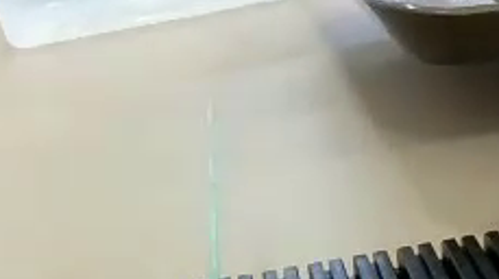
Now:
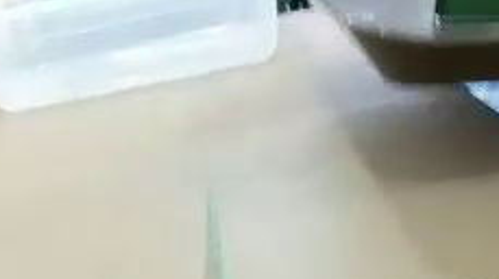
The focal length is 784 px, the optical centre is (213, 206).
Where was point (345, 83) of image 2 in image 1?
[366, 21]
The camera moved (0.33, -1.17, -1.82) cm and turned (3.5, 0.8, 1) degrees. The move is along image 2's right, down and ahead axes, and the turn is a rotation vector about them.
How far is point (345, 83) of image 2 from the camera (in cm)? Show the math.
Same point in image 1: (366, 21)
Lens distortion: too large to triangulate
Depth ≈ 65.8 cm
